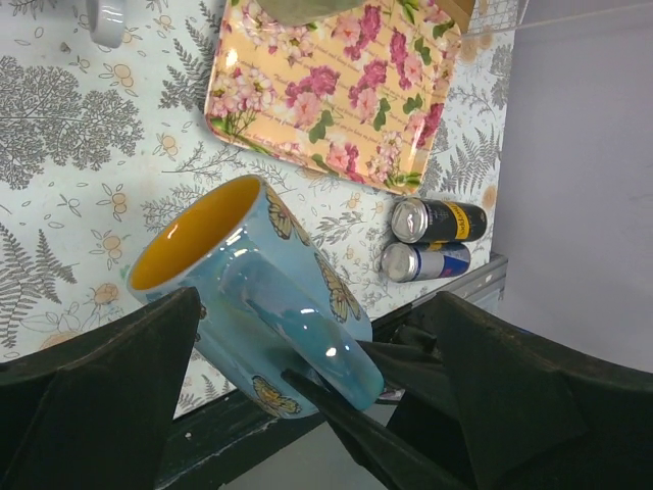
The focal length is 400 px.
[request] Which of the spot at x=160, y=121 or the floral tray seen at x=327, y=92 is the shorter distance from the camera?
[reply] The spot at x=160, y=121
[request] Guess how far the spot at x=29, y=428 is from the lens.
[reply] 6.2 centimeters
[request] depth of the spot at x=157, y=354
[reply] 11.0 centimeters
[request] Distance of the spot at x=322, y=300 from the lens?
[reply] 19.4 centimeters
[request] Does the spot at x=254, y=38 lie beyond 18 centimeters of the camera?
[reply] Yes
